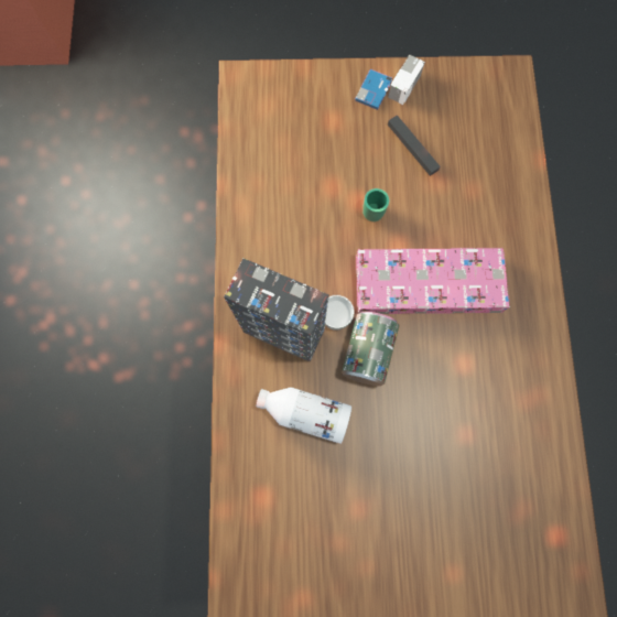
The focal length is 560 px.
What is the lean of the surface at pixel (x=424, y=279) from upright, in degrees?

90°

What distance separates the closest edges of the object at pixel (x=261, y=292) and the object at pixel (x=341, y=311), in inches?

0.2 inches

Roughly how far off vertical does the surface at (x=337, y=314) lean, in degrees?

90°

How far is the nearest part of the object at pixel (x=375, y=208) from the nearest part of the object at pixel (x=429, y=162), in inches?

4.3 inches

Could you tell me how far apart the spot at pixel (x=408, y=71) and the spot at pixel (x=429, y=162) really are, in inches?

7.2 inches

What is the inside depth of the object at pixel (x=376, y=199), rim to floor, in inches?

2.0 inches

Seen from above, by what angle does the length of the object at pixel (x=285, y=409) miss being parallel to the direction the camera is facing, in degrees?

73°

